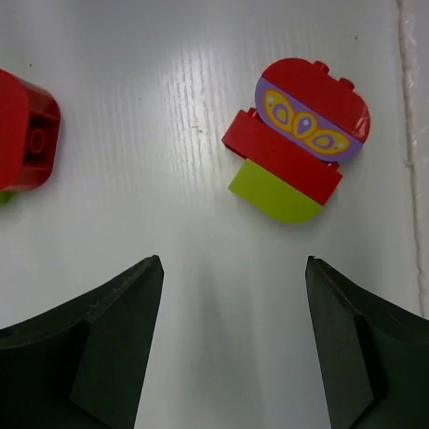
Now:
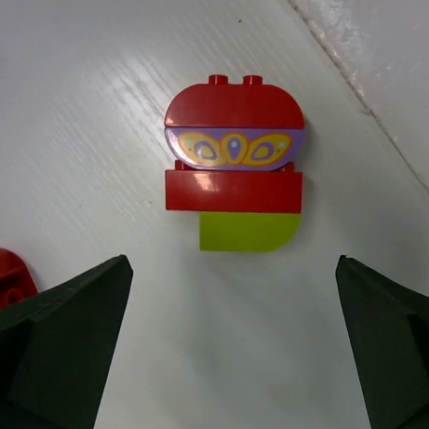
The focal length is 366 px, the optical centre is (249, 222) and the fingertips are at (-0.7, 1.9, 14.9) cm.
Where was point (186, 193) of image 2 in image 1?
[245, 137]
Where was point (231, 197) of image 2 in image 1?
[278, 162]
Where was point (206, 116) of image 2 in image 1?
[296, 88]
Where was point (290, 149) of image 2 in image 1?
[345, 152]
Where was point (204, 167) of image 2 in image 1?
[271, 126]
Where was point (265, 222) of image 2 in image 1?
[292, 197]
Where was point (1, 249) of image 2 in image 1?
[49, 95]
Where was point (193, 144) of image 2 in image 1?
[274, 103]
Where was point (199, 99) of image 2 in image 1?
[299, 72]
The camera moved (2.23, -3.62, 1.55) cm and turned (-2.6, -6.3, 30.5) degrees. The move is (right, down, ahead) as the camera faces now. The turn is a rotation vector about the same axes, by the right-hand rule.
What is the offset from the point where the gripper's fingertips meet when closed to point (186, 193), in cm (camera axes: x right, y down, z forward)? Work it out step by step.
In image 1: (245, 137)
Lens distortion: small
With the camera's turn undone = (245, 137) rotated by (2.6, 6.3, -30.5) degrees = (236, 124)
Shift in y = 124 − 193 = -69 px
Pixels from centre = 124 − 222 = -98 px
Depth = (focal length × move down − pixels from centre × move ahead) ÷ shift = (366 × (-3.62) − (-98) × 1.55) ÷ (-69) = (-1324.92 − (-151.9)) ÷ (-69) = -1173.02 ÷ (-69) = 17.0 cm
Right of the camera = (x − centre x) × depth ÷ focal length = (186 − 249) × 17.0 ÷ 366 = -2.9 cm
Down from the camera = (y − centre y) × depth ÷ focal length = (193 − 222) × 17.0 ÷ 366 = -1.3 cm
From the fingertips = (right, down, depth) − fingertips = (-2.9, -1.3, 17.0) − (-0.7, 1.9, 14.9) = (-2.2, -3.2, 2.1) cm
Between the fingers? no
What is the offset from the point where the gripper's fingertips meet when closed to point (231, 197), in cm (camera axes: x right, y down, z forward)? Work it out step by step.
In image 1: (278, 162)
Lens distortion: small
With the camera's turn undone = (278, 162) rotated by (2.6, 6.3, -30.5) degrees = (278, 128)
Shift in y = 128 − 197 = -69 px
Pixels from centre = 128 − 222 = -94 px
Depth = (focal length × move down − pixels from centre × move ahead) ÷ shift = (366 × (-3.62) − (-94) × 1.55) ÷ (-69) = (-1324.92 − (-145.7)) ÷ (-69) = -1179.22 ÷ (-69) = 17.1 cm
Right of the camera = (x − centre x) × depth ÷ focal length = (231 − 249) × 17.1 ÷ 366 = -0.8 cm
Down from the camera = (y − centre y) × depth ÷ focal length = (197 − 222) × 17.1 ÷ 366 = -1.2 cm
From the fingertips = (right, down, depth) − fingertips = (-0.8, -1.2, 17.1) − (-0.7, 1.9, 14.9) = (-0.1, -3.1, 2.2) cm
Between the fingers? no
